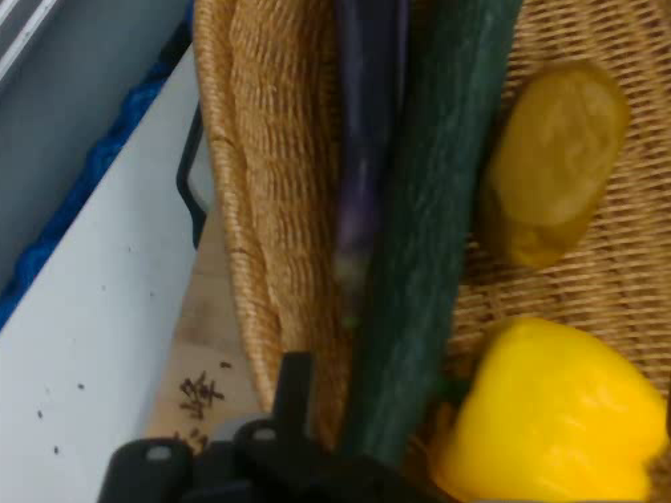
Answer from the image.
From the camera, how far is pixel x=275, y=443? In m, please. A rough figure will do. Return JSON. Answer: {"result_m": 0.13}
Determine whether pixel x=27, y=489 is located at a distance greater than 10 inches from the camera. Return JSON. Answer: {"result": true}
